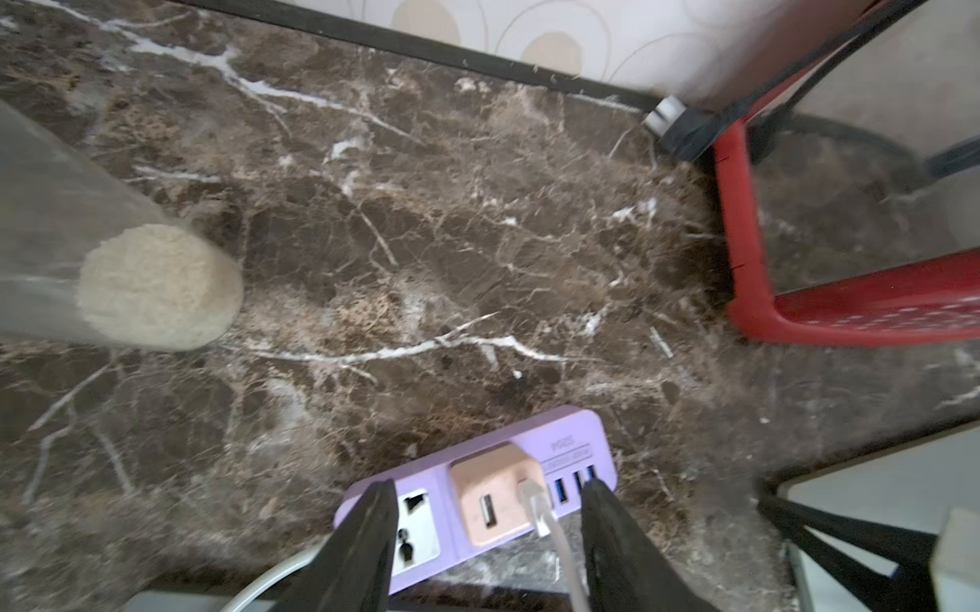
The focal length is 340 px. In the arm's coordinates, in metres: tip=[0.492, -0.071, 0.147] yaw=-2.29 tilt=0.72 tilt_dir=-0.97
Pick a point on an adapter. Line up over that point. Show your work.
Adapter: at (495, 498)
Going straight down, the gripper lands at: (442, 436)
Error right in the picture ≈ 0.017 m
Error up in the picture ≈ -0.016 m
Picture right, in the arm's axes = (cos(yaw), sin(yaw)) = (cos(-2.29), sin(-2.29)) = (-0.659, -0.752)
Picture up, in the arm's axes = (-sin(yaw), cos(yaw)) = (0.752, -0.659)
Move = error right × picture right + error up × picture up = 0.017 × (-0.659, -0.752) + (-0.016) × (0.752, -0.659) = (-0.023, -0.002) m
Goal = tip + move = (0.492, -0.071) + (-0.023, -0.002) = (0.469, -0.073) m
Distance to move = √((-0.023)² + (-0.002)²) = 0.023 m
Lined up to begin with (within 0.02 m)? 0.023 ≥ 0.02, so no
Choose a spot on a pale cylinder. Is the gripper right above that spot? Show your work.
Pale cylinder: at (153, 285)
Going straight down, the gripper lands at: (442, 436)
Error right in the picture ≈ -0.129 m
Error up in the picture ≈ 0.068 m
Picture right, in the arm's axes = (cos(yaw), sin(yaw)) = (cos(-2.29), sin(-2.29)) = (-0.659, -0.752)
Picture up, in the arm's axes = (-sin(yaw), cos(yaw)) = (0.752, -0.659)
Move = error right × picture right + error up × picture up = -0.129 × (-0.659, -0.752) + 0.068 × (0.752, -0.659) = (0.136, 0.052) m
Goal = tip + move = (0.492, -0.071) + (0.136, 0.052) = (0.628, -0.019) m
Distance to move = √(0.136² + 0.052²) = 0.146 m
Lined up (within 0.02 m)? 0.146 ≥ 0.02, so no
